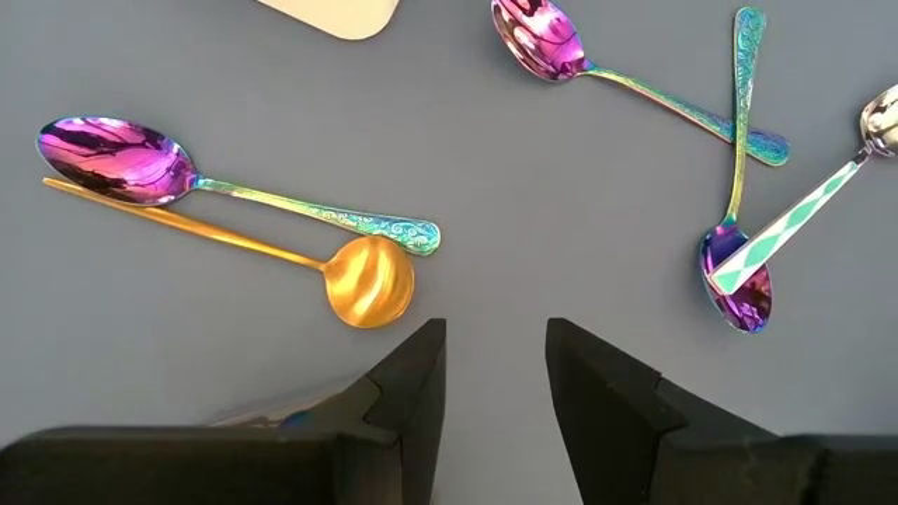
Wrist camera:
The distance from the gripper fingertips to the loose spoons at [129, 162] is what (mm)?
212
